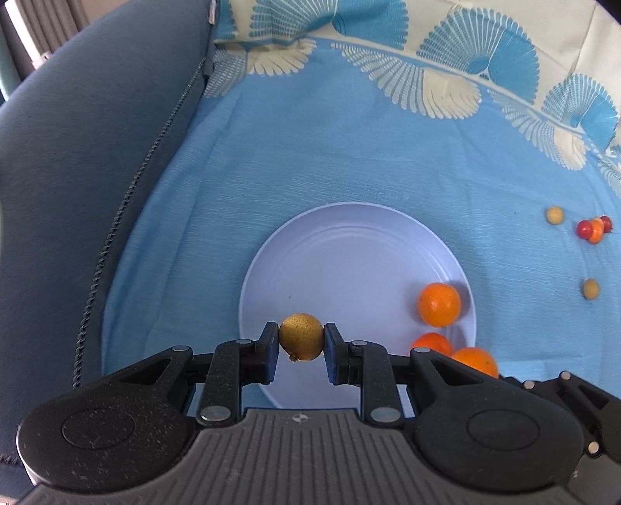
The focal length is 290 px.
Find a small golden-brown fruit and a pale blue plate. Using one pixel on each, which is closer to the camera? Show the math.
Small golden-brown fruit: at (300, 336), depth: about 12.9 cm
Pale blue plate: at (330, 248), depth: about 24.3 cm
Compare the depths: 12.9 < 24.3
Closer: small golden-brown fruit
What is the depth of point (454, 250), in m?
0.260
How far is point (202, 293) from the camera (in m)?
0.232
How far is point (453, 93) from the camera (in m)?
0.356
